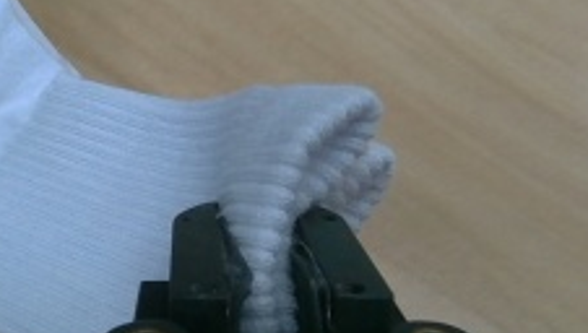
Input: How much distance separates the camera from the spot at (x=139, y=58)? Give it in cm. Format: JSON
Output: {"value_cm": 21.4}
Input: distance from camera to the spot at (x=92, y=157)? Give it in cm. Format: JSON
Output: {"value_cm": 15.6}
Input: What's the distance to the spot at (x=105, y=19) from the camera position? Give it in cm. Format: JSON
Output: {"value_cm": 22.5}
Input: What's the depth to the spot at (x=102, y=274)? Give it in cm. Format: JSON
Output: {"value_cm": 12.6}
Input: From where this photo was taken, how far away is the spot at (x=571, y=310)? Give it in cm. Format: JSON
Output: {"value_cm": 16.7}
